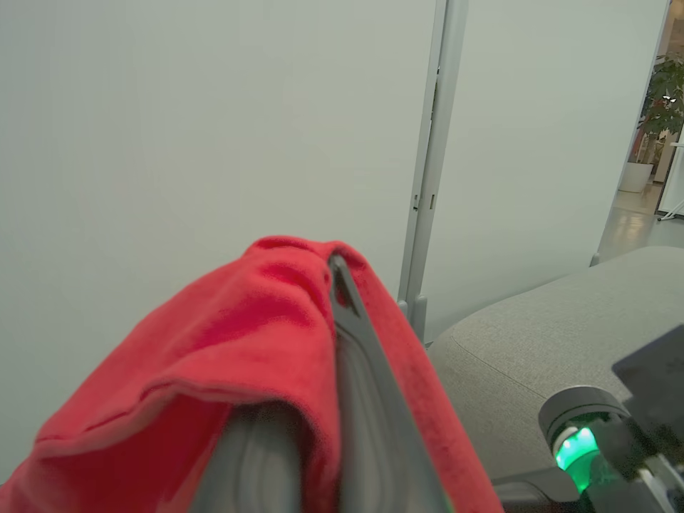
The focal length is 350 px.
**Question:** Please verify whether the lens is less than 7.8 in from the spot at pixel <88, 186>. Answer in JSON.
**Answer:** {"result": false}

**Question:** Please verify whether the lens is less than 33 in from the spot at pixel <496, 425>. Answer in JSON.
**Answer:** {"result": true}

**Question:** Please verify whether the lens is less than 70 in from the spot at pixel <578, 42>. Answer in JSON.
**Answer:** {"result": true}

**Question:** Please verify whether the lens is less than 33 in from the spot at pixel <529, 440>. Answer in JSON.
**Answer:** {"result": true}

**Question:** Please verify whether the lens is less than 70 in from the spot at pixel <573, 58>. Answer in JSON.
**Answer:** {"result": true}

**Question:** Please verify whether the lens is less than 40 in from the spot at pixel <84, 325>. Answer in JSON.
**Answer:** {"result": true}

